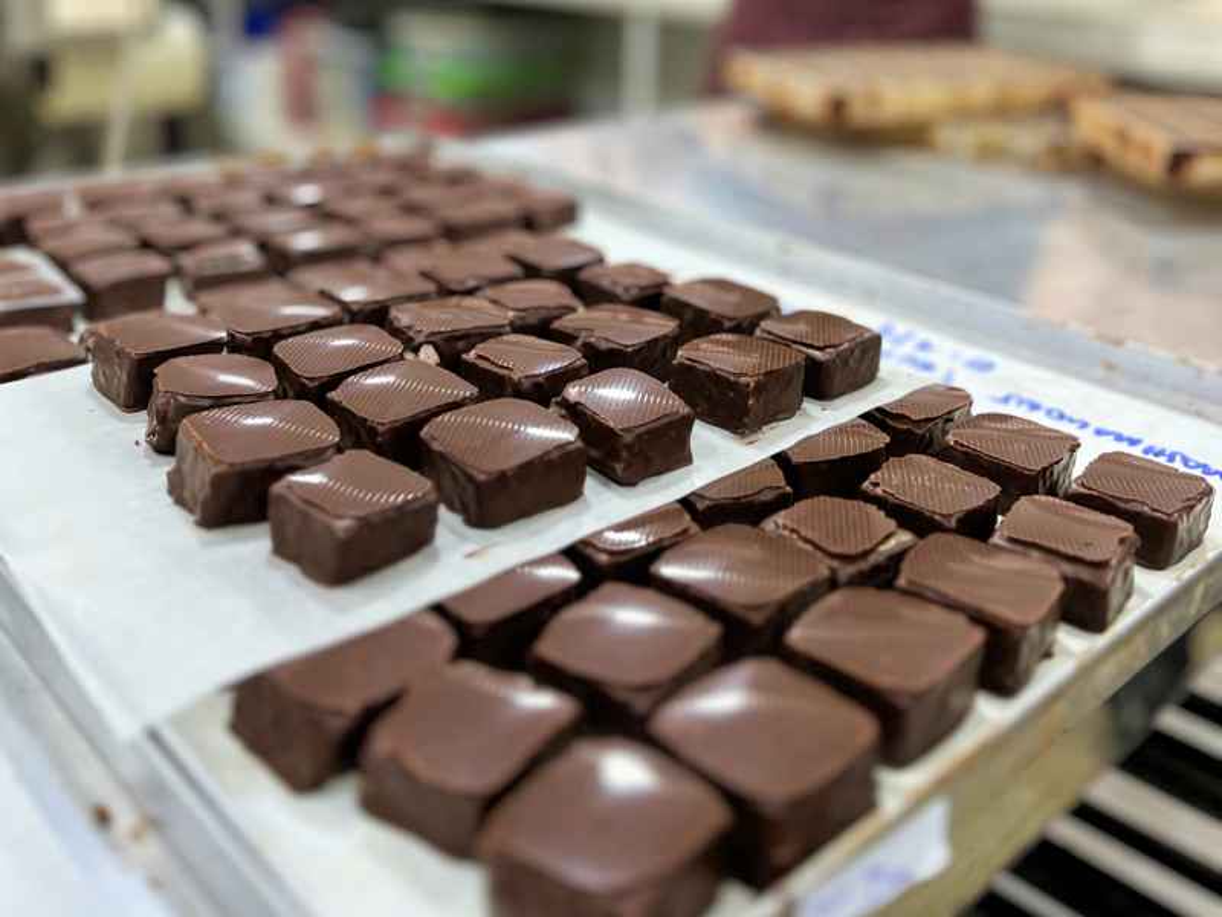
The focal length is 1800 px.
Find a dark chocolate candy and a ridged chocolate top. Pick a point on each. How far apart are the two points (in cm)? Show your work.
Dark chocolate candy: at (775, 760), depth: about 24.2 cm
Ridged chocolate top: at (620, 812), depth: about 23.5 cm
Offset across the image: about 2.2 cm
Depth offset = 24.2 - 23.5 = 0.7 cm
Total distance = sqrt(offset across the image^2 + depth offset^2) = sqrt(2.2^2 + 0.7^2) = 2.3 cm
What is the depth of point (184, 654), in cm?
27.0
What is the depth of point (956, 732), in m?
0.266
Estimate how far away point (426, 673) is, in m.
0.263
